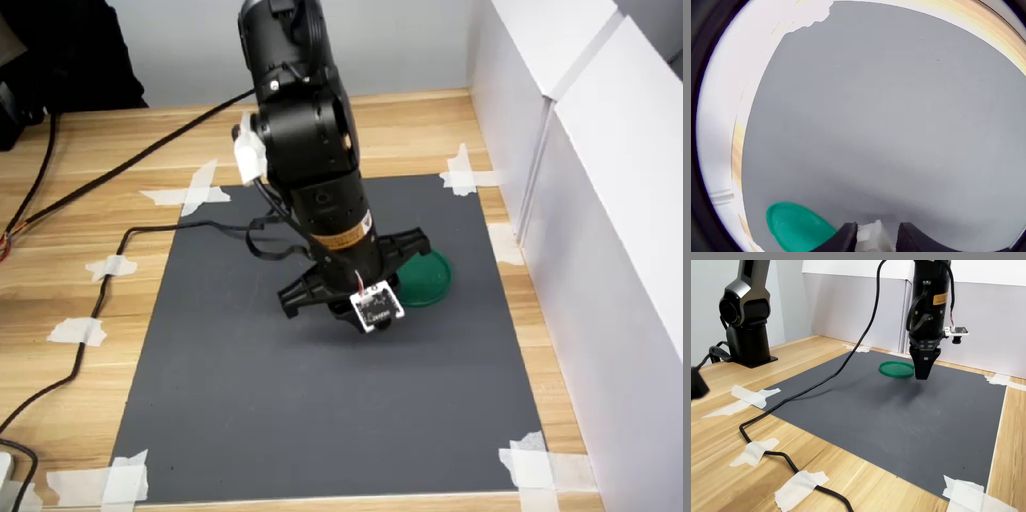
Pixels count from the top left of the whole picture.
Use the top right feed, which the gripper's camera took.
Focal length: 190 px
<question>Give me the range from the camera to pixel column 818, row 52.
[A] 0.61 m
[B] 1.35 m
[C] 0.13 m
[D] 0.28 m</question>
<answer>C</answer>
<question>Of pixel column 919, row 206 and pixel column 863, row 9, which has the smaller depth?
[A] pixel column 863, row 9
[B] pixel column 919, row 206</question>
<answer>B</answer>
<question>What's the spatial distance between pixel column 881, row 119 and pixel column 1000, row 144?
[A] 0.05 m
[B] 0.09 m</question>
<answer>B</answer>
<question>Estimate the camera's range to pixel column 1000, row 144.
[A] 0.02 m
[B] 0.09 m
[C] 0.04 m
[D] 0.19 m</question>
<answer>B</answer>
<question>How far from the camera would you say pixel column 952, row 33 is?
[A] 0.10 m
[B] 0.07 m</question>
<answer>A</answer>
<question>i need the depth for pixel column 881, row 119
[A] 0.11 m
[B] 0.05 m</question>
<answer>A</answer>
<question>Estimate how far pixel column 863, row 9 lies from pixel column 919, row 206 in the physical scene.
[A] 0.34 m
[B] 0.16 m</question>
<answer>B</answer>
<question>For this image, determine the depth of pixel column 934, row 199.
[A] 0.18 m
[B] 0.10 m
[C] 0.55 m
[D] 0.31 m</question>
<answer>B</answer>
